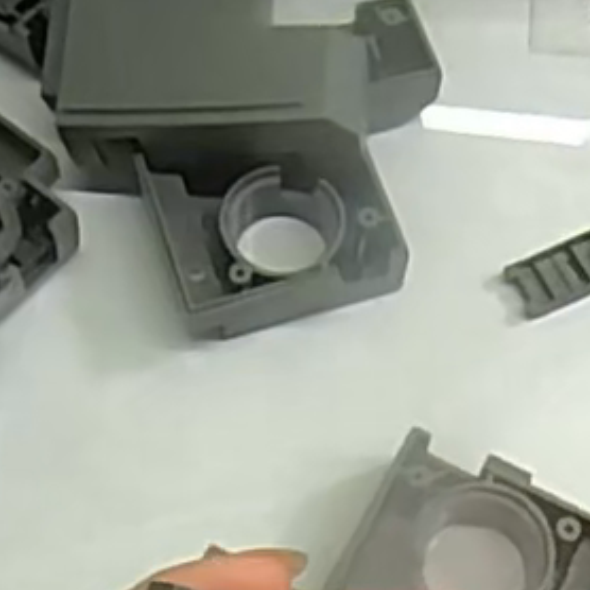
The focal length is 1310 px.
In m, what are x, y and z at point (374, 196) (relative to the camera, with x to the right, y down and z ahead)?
(0.020, -0.024, 0.323)

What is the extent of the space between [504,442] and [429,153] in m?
0.083

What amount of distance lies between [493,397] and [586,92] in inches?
3.81

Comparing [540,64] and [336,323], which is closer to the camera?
[336,323]

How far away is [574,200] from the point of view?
34.7 centimetres

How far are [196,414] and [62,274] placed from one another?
0.052 m

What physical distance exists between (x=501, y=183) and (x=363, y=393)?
72 millimetres

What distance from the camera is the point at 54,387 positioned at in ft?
1.058

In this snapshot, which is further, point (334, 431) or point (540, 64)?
point (540, 64)

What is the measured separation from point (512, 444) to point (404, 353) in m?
0.035

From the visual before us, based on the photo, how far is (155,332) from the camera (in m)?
0.331

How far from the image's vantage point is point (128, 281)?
338 mm

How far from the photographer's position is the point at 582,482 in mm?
317

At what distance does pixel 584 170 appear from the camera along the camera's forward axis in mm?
352

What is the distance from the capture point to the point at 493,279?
1.107 feet

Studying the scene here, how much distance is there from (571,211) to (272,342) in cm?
8.7

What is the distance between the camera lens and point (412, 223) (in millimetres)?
344

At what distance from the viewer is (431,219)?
13.57 inches

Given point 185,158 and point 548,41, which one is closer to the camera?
point 185,158

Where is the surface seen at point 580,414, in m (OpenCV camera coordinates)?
(0.071, 0.030, 0.325)

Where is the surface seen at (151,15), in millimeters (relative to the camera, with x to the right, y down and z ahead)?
(-36, -69, 331)
